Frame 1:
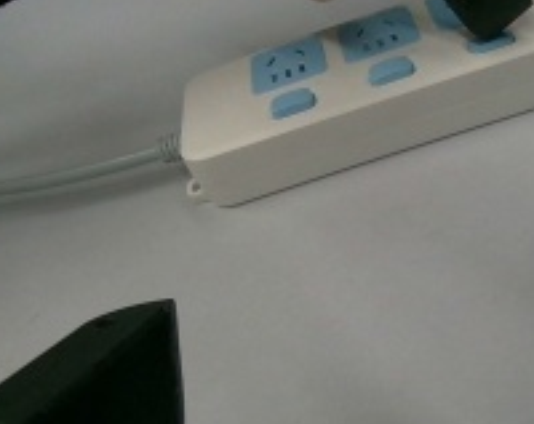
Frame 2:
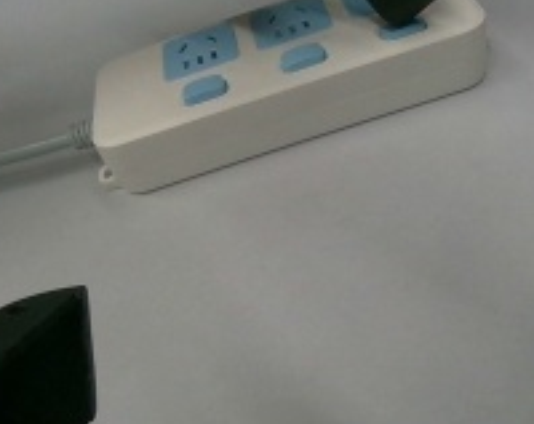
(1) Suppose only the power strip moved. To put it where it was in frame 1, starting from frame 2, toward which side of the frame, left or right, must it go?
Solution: Right.
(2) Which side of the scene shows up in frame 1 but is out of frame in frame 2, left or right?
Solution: Left.
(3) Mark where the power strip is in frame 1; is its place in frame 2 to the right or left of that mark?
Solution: Left.
